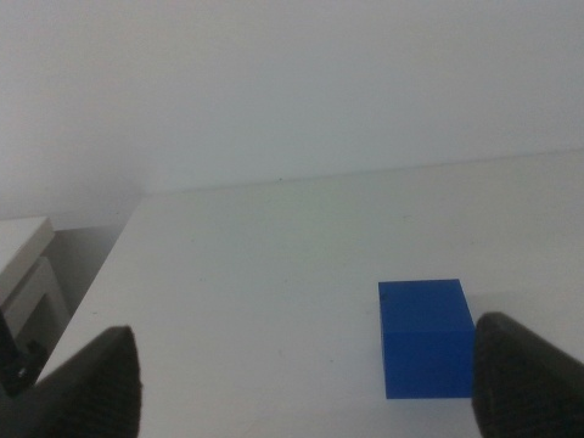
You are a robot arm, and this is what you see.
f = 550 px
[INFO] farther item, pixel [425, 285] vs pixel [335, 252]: Pixel [335, 252].
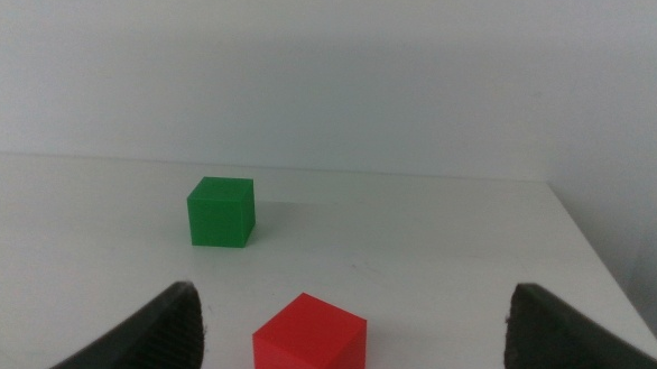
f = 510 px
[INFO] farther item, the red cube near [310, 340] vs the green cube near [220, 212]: The green cube.
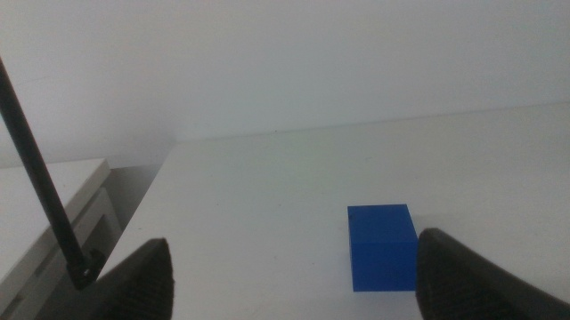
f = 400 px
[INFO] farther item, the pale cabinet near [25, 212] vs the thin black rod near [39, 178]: The pale cabinet.
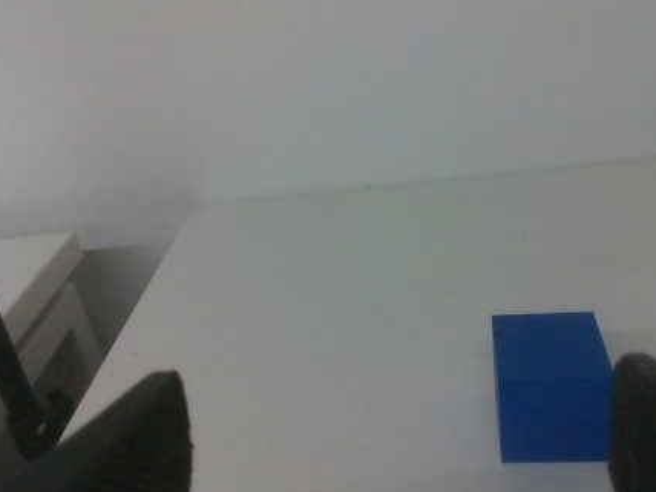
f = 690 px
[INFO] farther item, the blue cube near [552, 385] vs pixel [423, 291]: Pixel [423, 291].
